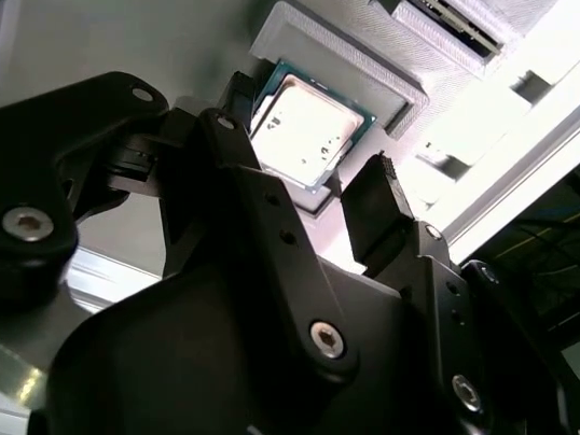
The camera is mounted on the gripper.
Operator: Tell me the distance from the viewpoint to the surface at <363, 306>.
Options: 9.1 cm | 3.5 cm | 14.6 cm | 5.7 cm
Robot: 9.1 cm
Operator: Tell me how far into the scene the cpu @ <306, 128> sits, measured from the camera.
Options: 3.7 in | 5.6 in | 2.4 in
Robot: 5.6 in
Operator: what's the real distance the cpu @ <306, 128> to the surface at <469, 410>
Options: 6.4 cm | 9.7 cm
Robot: 9.7 cm
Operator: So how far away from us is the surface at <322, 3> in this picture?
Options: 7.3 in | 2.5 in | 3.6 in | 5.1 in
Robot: 5.1 in
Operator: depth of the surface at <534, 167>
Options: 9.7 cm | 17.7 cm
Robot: 17.7 cm
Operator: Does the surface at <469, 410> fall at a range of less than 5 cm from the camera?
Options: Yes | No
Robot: No
